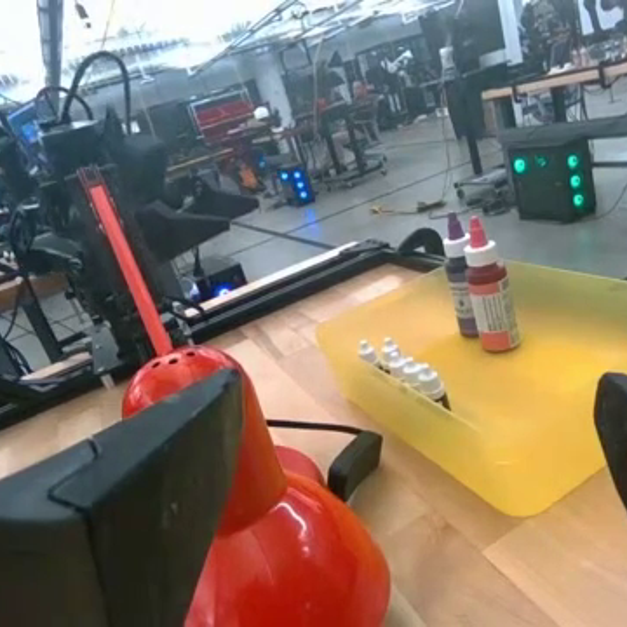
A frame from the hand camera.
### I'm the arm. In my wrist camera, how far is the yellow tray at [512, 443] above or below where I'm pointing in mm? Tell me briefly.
A correction of 112 millimetres down.

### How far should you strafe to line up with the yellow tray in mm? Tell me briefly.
It comes to 65 millimetres to the right.

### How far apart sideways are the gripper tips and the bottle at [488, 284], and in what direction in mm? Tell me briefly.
Looks like 91 millimetres to the right.

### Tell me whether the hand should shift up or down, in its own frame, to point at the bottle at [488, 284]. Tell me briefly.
The gripper should go down.

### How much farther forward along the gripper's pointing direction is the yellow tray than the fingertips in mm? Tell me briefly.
About 158 millimetres along the axis.

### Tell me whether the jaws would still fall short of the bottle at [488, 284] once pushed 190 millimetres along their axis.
yes

